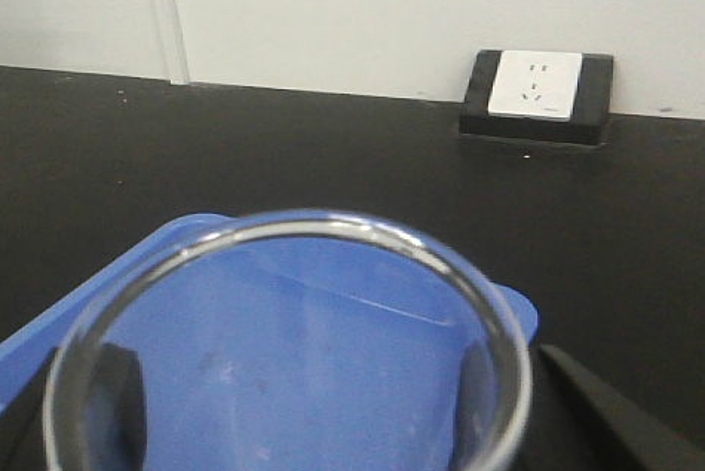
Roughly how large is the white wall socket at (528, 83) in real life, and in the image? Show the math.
Real size ≈ 8.5 cm
Edge pixels: (495, 81), (576, 87)
Size in the image = √((576 - 495)² + (87 - 81)²) = 81 px
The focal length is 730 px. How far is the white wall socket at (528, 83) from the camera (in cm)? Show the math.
Depth = focal length × real size / size in the image = 730 × 8.5 / 81 = 76.6 cm
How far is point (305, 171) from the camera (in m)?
0.785
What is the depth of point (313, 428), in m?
0.121
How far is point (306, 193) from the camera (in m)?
0.739
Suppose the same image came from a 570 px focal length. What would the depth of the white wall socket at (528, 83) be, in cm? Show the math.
Depth = focal length × real size / size in the image = 570 × 8.5 / 81 = 59.8 cm
